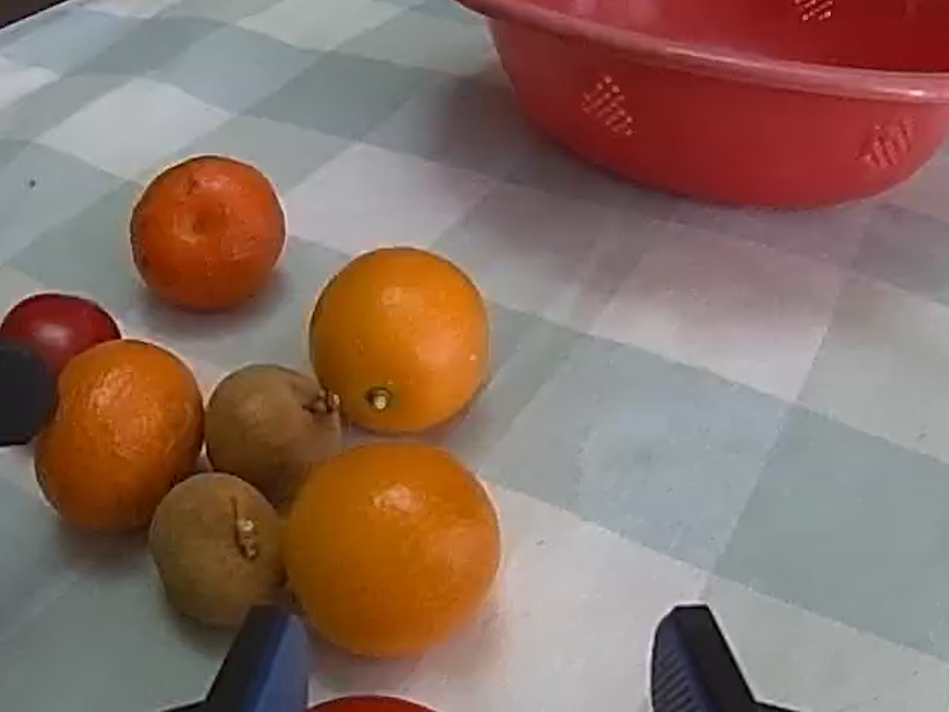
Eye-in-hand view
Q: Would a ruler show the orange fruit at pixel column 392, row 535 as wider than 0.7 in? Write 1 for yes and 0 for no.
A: 1
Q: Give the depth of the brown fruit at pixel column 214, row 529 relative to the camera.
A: 6.1 in
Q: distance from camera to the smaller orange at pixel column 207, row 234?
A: 8.6 in
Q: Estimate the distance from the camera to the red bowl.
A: 7.8 in
